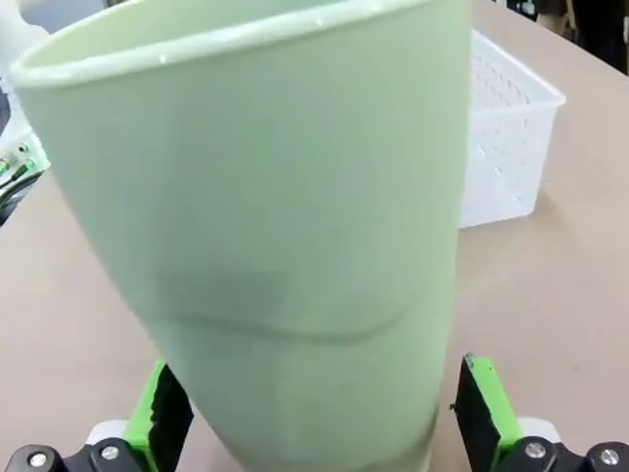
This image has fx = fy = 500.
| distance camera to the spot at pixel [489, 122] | 0.221 m. |
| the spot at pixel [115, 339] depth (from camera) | 0.245 m. |
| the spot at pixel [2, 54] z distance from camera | 0.629 m. |
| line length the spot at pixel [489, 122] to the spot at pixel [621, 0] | 1.752 m. |
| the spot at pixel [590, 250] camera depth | 0.238 m. |
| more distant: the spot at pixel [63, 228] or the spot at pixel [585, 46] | The spot at pixel [585, 46]. |
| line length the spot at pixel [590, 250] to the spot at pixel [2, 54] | 0.788 m. |
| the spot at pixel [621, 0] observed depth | 1.419 m. |
